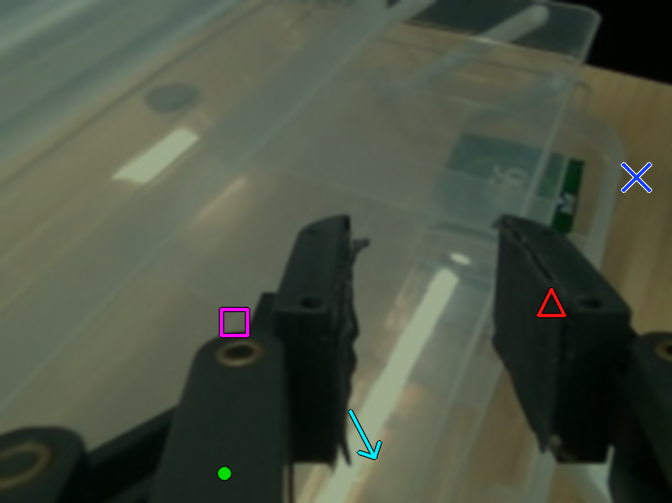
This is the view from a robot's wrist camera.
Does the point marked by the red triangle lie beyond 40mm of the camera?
Yep
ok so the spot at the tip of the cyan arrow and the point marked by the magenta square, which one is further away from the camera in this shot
The point marked by the magenta square
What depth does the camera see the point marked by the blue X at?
Around 422mm
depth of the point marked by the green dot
Around 53mm
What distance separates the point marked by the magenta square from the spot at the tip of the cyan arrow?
Around 117mm
